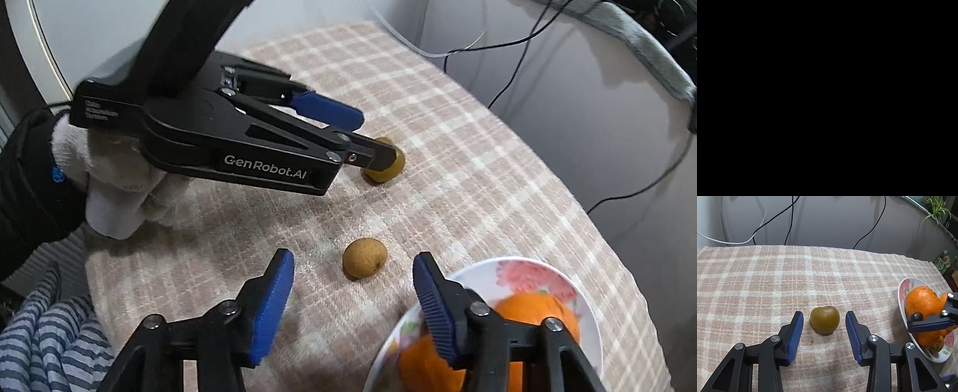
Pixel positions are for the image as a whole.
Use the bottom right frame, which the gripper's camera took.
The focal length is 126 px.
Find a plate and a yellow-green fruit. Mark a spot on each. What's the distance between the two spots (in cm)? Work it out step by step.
Plate: at (902, 289), depth: about 18.7 cm
Yellow-green fruit: at (825, 320), depth: about 12.9 cm
Difference in the image plane: about 13.5 cm
Depth difference = 18.7 - 12.9 = 5.8 cm
Total distance = sqrt(difference in the image plane^2 + depth difference^2) = sqrt(13.5^2 + 5.8^2) = 14.7 cm
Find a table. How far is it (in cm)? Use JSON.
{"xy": [745, 279], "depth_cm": 16.3}
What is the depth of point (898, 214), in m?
0.373
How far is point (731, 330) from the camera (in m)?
0.111
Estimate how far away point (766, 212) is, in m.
0.304
